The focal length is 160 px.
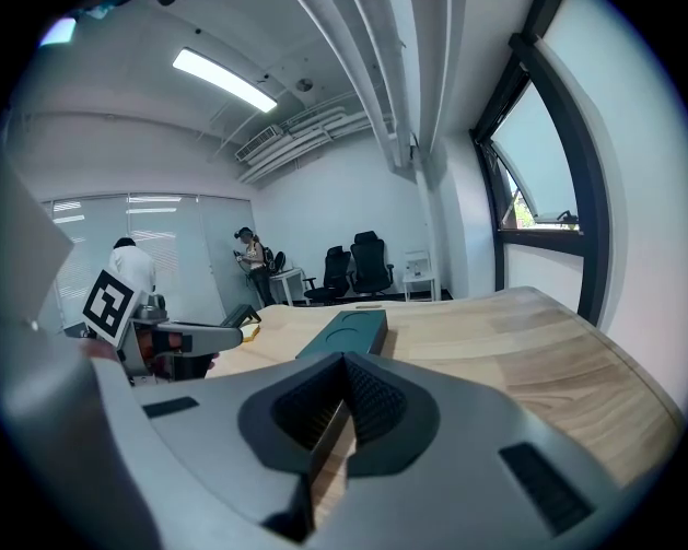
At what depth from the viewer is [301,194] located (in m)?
2.797

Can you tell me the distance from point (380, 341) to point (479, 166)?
5.180 feet

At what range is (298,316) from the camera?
2.510ft

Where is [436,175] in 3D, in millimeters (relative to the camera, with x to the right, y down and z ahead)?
(1114, -1194, 1650)

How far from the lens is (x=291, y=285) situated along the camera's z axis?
333.7 centimetres

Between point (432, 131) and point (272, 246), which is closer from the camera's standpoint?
point (432, 131)

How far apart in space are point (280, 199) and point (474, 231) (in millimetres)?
3158

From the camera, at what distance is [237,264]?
2.740 metres

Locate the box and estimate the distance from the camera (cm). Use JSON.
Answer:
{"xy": [347, 332], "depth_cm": 39.2}

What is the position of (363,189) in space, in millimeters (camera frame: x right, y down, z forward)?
(309, -1344, 2421)

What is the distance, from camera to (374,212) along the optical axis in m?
2.450

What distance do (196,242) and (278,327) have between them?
101.88 inches

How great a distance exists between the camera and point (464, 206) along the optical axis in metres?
1.110

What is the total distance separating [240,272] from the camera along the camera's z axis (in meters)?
2.773

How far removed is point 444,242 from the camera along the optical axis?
2.057 metres

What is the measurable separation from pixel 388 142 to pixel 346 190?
1160 millimetres

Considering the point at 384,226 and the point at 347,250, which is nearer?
the point at 384,226

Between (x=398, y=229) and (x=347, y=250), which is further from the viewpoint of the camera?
(x=347, y=250)
